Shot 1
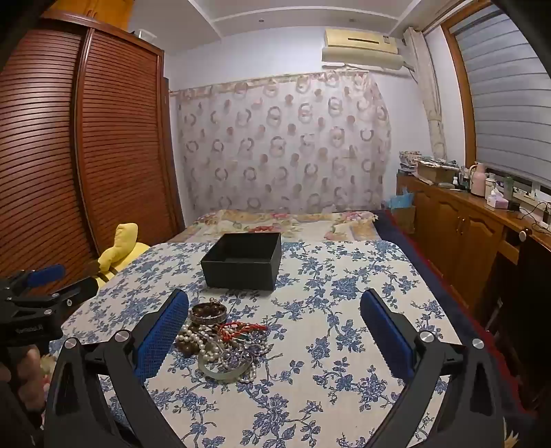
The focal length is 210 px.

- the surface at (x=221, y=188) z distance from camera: 229.8 cm.
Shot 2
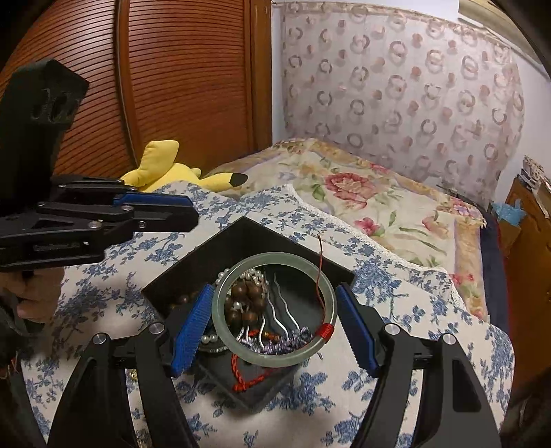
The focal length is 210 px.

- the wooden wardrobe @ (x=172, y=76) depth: 63.5 cm.
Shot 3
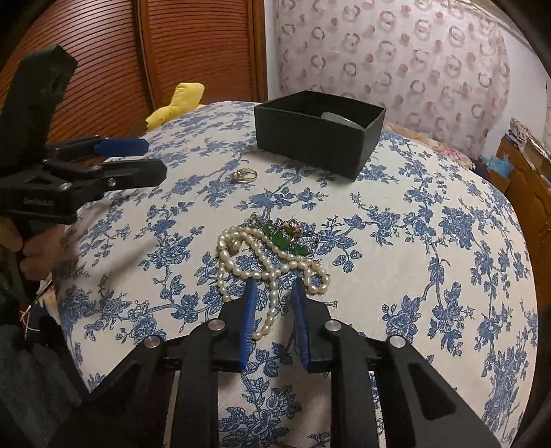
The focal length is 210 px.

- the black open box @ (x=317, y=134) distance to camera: 19.1 cm.
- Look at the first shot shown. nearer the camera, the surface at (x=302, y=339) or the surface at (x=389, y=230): The surface at (x=302, y=339).
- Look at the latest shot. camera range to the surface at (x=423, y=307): 11.3 cm.
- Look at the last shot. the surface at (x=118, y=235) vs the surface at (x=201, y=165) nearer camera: The surface at (x=118, y=235).
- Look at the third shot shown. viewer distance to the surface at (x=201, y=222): 17.3 cm.
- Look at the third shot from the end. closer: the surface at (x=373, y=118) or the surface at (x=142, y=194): The surface at (x=142, y=194).
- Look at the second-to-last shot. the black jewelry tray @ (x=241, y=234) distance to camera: 22.0 cm.
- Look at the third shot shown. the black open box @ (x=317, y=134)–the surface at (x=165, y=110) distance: 57.8 cm.
